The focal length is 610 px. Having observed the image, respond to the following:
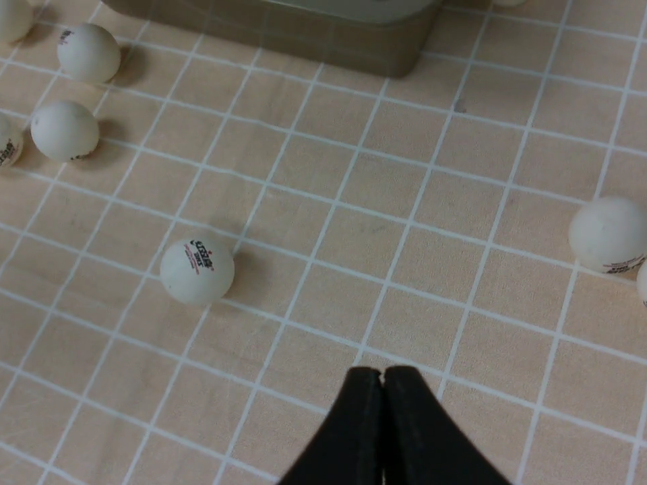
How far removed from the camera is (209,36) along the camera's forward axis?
0.45 meters

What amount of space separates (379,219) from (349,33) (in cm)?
10.8

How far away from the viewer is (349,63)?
39.7 cm

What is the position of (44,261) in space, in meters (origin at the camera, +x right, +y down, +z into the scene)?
(-0.176, 0.012, 0.401)

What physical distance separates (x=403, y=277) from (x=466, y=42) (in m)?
0.17

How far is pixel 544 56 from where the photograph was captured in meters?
0.38

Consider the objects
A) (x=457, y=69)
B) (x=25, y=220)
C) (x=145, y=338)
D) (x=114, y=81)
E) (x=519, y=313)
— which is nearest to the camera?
(x=519, y=313)

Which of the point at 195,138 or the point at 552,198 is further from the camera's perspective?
the point at 195,138

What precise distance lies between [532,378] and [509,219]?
0.09 meters

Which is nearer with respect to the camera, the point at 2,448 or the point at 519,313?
the point at 519,313

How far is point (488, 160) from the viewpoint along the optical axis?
360 millimetres

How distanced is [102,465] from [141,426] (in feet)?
0.09

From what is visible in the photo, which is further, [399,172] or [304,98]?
[304,98]

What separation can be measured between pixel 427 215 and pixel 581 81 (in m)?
0.13

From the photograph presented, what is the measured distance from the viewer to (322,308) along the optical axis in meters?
0.35

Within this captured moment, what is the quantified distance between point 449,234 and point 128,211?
205 mm

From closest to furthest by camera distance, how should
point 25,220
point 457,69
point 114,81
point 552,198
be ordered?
point 552,198
point 457,69
point 25,220
point 114,81

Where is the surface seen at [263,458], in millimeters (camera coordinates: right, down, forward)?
(-31, 113, 322)

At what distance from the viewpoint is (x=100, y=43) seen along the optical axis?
423 millimetres

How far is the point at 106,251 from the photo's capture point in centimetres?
39.4

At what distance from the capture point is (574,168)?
346 millimetres

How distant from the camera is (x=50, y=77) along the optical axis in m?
0.46

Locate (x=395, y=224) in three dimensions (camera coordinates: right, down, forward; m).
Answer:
(0.042, -0.011, 0.357)
